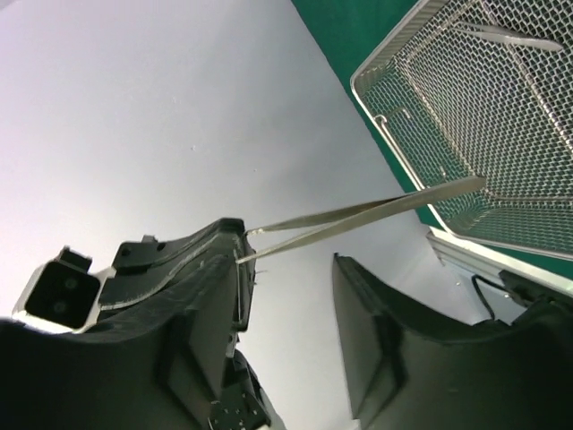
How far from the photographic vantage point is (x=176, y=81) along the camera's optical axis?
585 mm

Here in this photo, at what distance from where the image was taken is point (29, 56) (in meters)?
0.53

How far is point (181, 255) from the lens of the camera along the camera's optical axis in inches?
8.30

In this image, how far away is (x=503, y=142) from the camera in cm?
37.3

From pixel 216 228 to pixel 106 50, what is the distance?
0.51m

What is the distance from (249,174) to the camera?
0.64 metres

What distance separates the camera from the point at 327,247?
698 mm

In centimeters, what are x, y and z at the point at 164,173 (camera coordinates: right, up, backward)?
(-20.9, 7.0, -61.0)

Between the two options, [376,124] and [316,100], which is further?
[316,100]

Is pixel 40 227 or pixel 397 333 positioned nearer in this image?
pixel 397 333

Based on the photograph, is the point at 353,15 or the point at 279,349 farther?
the point at 279,349

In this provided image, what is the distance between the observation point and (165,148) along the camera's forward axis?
0.60 meters

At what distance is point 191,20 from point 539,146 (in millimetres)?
527

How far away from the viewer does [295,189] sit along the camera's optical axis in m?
0.67

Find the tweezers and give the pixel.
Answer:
(448, 191)

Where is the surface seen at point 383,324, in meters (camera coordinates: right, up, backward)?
(0.021, -0.024, -0.076)

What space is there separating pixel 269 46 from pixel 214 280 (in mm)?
586

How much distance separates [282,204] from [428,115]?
306 mm
